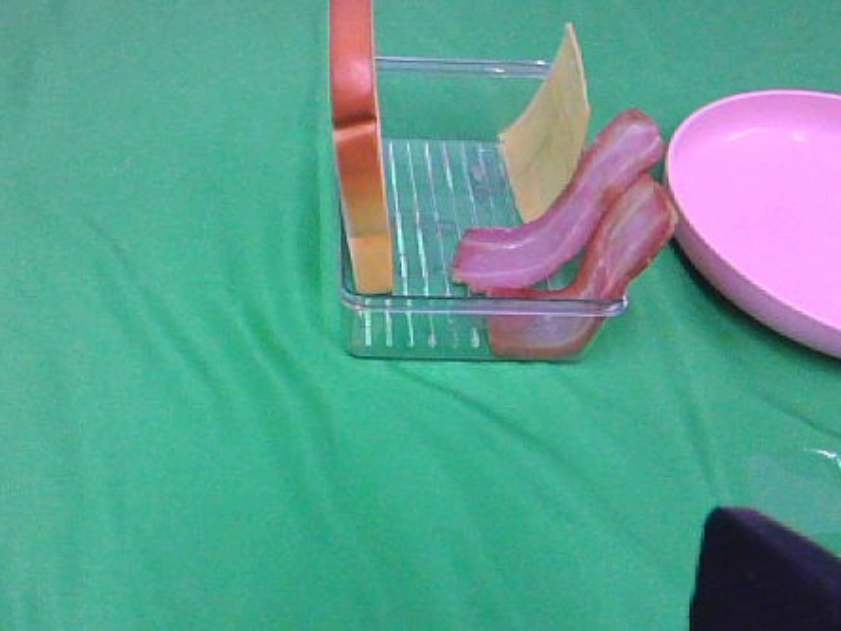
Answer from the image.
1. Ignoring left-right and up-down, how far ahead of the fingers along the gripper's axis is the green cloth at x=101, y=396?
Something like 0.299 metres.
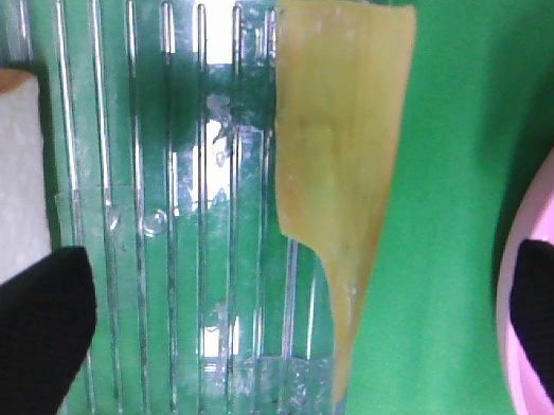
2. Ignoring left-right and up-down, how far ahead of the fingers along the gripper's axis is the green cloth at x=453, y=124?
Something like 0.068 metres.
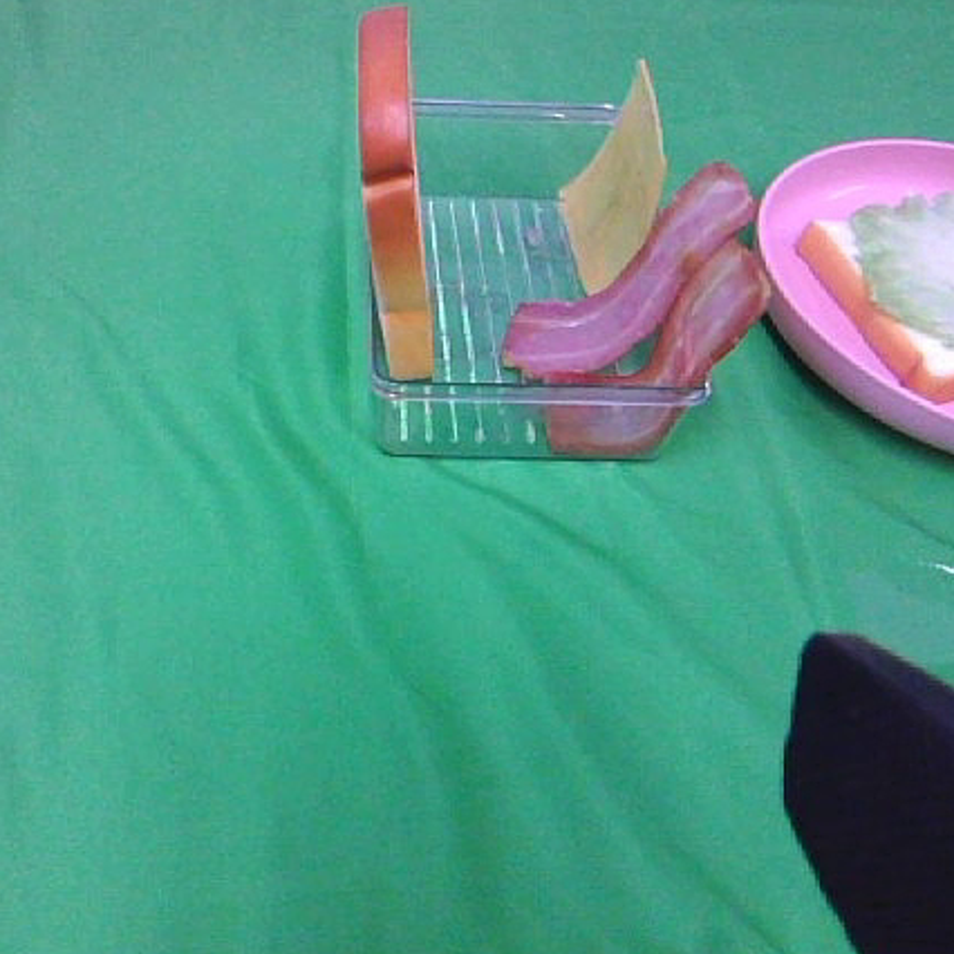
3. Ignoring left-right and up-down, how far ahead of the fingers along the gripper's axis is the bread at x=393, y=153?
Something like 0.318 metres.
